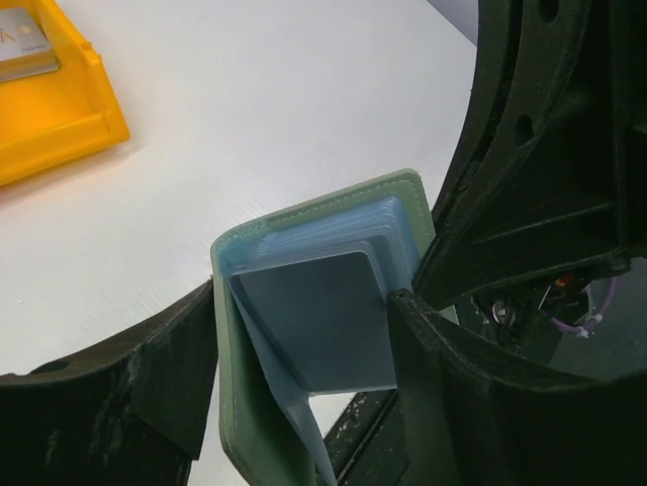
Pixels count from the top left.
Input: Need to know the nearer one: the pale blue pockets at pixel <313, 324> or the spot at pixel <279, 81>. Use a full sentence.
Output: In the comparison between the pale blue pockets at pixel <313, 324> and the spot at pixel <279, 81>, the closer to the camera is the pale blue pockets at pixel <313, 324>.
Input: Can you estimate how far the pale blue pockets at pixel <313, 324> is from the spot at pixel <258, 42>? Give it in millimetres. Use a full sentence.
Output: distance from the spot at pixel <258, 42> to the pale blue pockets at pixel <313, 324> is roughly 438 mm
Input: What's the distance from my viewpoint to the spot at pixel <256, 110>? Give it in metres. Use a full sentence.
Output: Seen from the camera, the spot at pixel <256, 110> lies at a depth of 0.444 m.
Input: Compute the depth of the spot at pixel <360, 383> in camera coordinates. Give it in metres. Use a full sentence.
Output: The distance between the lens and the spot at pixel <360, 383> is 0.173 m.
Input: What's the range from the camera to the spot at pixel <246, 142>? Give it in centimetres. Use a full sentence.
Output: In this image, the depth of the spot at pixel <246, 142> is roughly 42.6 cm.
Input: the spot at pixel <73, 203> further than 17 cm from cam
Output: yes
